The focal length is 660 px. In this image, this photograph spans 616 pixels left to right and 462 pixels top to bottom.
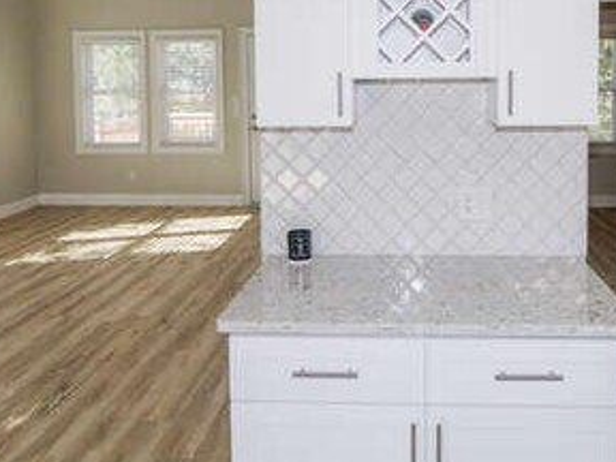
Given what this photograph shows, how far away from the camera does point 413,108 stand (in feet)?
7.37

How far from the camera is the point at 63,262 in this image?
6.00 metres

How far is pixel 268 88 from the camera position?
81.8 inches

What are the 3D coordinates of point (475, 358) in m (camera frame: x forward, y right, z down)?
(1.73, 0.44, 0.32)

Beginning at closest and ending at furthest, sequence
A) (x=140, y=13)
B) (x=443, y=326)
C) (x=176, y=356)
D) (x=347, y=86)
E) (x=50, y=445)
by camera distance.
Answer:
(x=443, y=326) → (x=347, y=86) → (x=50, y=445) → (x=176, y=356) → (x=140, y=13)

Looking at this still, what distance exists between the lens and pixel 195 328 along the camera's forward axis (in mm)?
4346

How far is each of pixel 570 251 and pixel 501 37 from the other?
0.80m

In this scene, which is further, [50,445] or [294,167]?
[50,445]

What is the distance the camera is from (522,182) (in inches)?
87.2

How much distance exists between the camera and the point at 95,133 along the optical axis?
27.4ft

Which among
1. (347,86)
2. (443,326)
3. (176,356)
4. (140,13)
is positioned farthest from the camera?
(140,13)

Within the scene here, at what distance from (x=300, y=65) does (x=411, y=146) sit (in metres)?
0.50

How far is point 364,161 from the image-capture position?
2.30m

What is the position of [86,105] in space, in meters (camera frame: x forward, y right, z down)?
(8.31, -2.65, -1.56)

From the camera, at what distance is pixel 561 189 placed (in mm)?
2197

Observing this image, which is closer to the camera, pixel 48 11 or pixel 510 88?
pixel 510 88

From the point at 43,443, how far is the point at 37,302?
6.67ft

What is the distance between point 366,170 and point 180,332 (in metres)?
2.36

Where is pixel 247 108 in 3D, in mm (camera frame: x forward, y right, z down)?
(7984, -710, -1497)

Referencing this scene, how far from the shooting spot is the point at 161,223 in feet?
24.4

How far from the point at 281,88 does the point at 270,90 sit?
36 millimetres

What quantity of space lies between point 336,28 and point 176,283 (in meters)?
3.59

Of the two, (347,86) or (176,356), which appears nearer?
(347,86)
